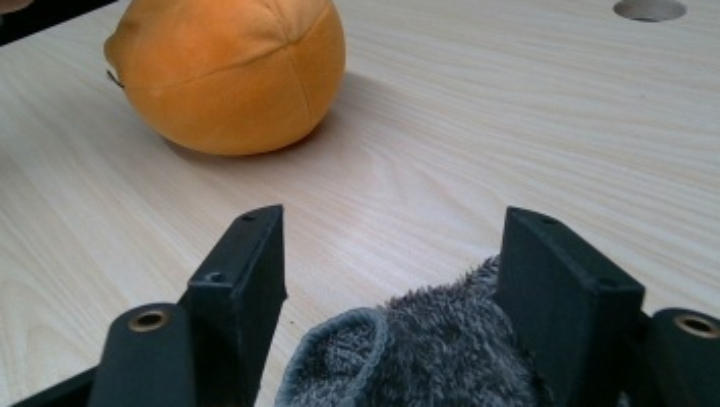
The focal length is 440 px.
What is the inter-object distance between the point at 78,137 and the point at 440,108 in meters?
0.26

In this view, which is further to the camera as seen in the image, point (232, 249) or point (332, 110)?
point (332, 110)

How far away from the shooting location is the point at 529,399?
0.12 meters

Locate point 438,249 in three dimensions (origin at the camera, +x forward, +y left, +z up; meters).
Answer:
(0.203, -0.036, -0.021)

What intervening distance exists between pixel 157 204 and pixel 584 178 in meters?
0.23

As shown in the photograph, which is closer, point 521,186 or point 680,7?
point 521,186

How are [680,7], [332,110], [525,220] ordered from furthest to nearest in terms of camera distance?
[680,7]
[332,110]
[525,220]

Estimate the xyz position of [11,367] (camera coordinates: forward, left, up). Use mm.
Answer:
(185, 151, -71)

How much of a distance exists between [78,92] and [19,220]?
167 millimetres

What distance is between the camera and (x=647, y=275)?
0.591ft

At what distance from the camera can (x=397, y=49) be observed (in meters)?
0.35

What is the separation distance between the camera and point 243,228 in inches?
3.56

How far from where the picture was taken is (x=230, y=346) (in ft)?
0.23

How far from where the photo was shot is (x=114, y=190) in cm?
26.7

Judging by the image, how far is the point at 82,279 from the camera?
0.22 metres

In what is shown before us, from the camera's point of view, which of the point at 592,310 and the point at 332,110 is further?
the point at 332,110

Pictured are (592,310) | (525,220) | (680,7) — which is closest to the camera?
(592,310)

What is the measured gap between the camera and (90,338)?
191mm

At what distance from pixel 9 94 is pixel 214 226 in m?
0.32

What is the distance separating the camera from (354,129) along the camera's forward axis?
0.925 ft

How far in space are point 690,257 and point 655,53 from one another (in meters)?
0.18

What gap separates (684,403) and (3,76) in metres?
0.57

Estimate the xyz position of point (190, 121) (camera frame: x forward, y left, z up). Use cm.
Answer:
(22.7, 8.8, 4.3)
